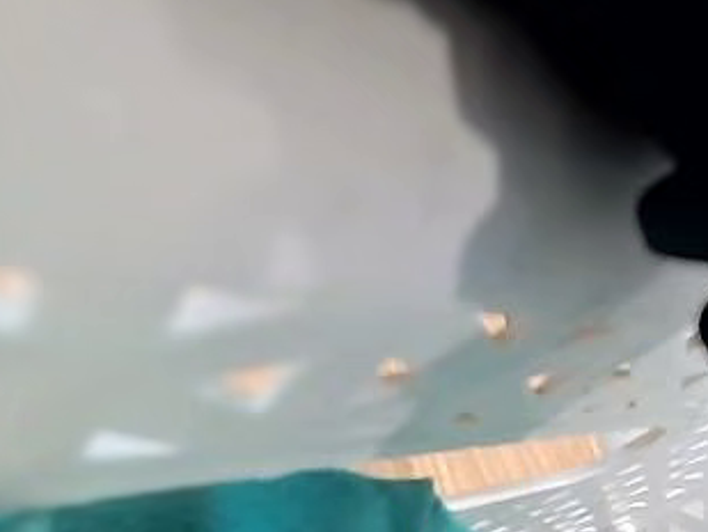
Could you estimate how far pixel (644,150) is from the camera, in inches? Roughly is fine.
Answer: about 3 in
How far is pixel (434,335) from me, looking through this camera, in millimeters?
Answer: about 86 mm
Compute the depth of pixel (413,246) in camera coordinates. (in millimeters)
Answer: about 72 mm
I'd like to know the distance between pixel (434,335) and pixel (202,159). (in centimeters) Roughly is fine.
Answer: about 4 cm
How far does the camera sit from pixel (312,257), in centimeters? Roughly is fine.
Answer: about 7 cm
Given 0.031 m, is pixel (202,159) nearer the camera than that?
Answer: no
